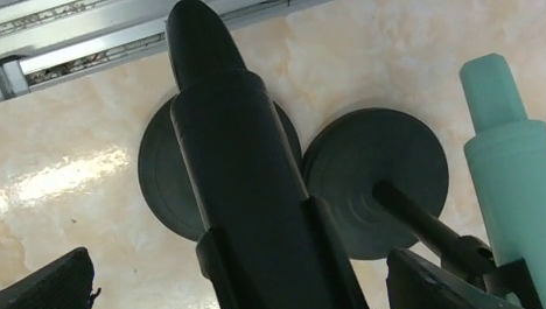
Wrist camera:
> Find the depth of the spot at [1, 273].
~33.7 cm
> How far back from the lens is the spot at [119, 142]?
~33.8 cm
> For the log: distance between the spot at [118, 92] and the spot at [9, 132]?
~7.6 cm
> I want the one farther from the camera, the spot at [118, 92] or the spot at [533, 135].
the spot at [118, 92]
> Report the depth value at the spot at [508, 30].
~37.8 cm
